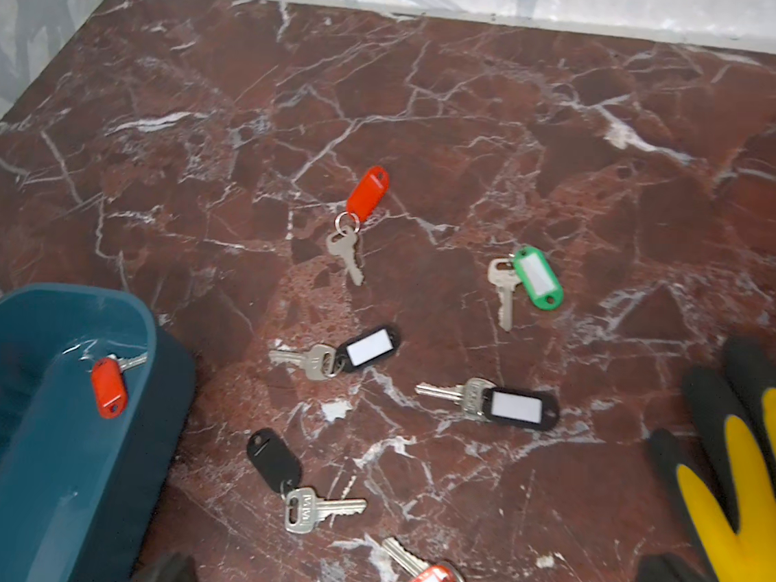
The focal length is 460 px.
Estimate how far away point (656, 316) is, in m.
0.304
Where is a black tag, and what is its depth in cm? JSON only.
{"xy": [272, 456], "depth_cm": 31.4}
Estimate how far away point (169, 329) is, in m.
0.376
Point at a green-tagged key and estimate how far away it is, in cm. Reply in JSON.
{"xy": [532, 268], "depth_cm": 33.1}
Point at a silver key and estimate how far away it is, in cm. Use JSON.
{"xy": [308, 508], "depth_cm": 29.7}
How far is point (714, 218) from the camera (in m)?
0.323
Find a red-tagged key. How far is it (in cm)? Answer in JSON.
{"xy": [363, 199], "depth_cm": 37.6}
